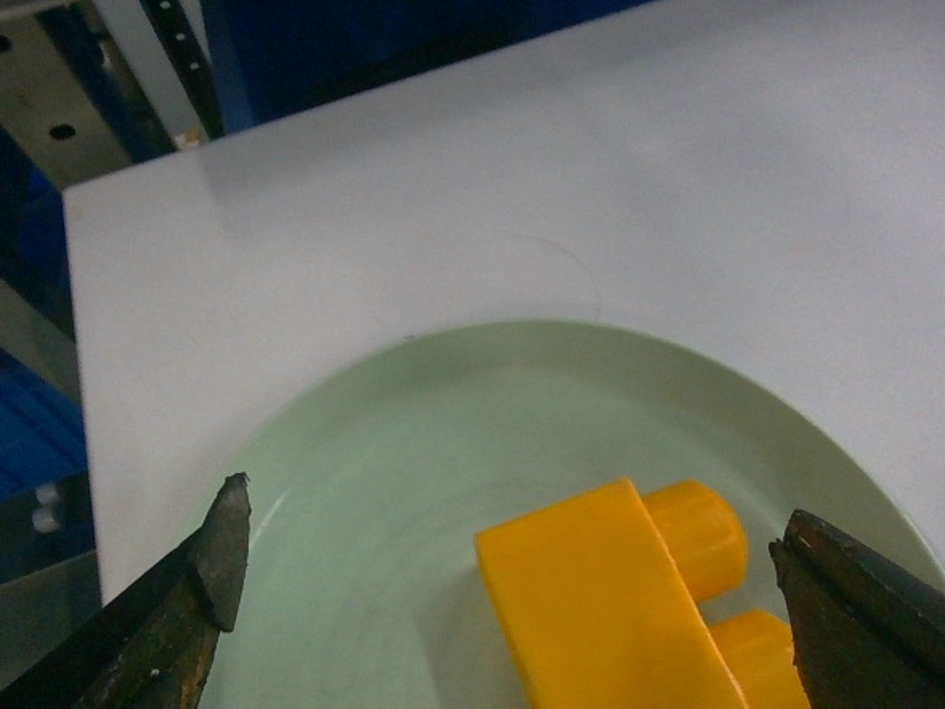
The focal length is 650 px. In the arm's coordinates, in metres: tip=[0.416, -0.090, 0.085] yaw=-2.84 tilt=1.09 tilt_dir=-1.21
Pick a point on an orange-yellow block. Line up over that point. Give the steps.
Orange-yellow block: at (632, 688)
Where the gripper would land: (512, 601)
Error right in the image ≈ 0.021 m
Error up in the image ≈ -0.017 m
Image right, in the arm's axes = (cos(yaw), sin(yaw)) = (cos(-2.84), sin(-2.84)) = (-0.955, -0.297)
Image up, in the arm's axes = (-sin(yaw), cos(yaw)) = (0.297, -0.955)
Move = error right × image right + error up × image up = 0.021 × (-0.955, -0.297) + (-0.017) × (0.297, -0.955) = (-0.025, 0.010) m
New position = tip + move = (0.416, -0.090) + (-0.025, 0.010) = (0.391, -0.080) m
Length of the move = √((-0.025)² + 0.010²) = 0.027 m
Lined up already (within 0.02 m)? 0.027 ≥ 0.02, so no
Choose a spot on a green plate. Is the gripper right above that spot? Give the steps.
Green plate: at (365, 658)
Where the gripper would land: (512, 601)
Error right in the image ≈ -0.038 m
Error up in the image ≈ -0.004 m
Image right, in the arm's axes = (cos(yaw), sin(yaw)) = (cos(-2.84), sin(-2.84)) = (-0.955, -0.297)
Image up, in the arm's axes = (-sin(yaw), cos(yaw)) = (0.297, -0.955)
Move = error right × image right + error up × image up = -0.038 × (-0.955, -0.297) + (-0.004) × (0.297, -0.955) = (0.035, 0.015) m
New position = tip + move = (0.416, -0.090) + (0.035, 0.015) = (0.451, -0.075) m
Length of the move = √(0.035² + 0.015²) = 0.038 m
Lined up (within 0.02 m)? 0.038 ≥ 0.02, so no
